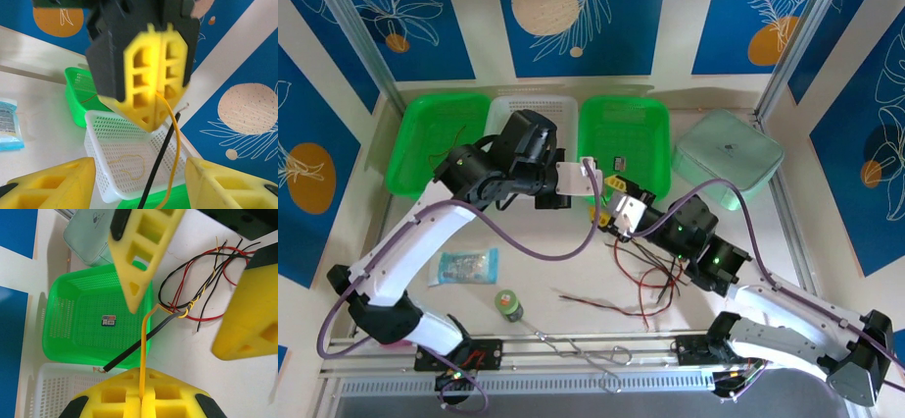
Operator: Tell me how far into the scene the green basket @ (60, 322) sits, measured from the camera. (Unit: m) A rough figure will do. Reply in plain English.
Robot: 0.57 m.
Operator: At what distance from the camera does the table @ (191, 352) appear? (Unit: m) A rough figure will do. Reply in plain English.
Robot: 0.40 m.
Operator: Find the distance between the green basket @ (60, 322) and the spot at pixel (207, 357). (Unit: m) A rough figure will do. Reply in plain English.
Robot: 0.46 m
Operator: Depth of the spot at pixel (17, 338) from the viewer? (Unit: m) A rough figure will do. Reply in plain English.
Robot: I'd say 0.53 m.
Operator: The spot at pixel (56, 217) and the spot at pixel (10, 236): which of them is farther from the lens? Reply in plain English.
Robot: Probably the spot at pixel (56, 217).
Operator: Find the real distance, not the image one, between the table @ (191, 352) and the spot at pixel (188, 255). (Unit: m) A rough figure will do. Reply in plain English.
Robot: About 0.25 m, straight-line.
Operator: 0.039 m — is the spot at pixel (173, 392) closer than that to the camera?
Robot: no
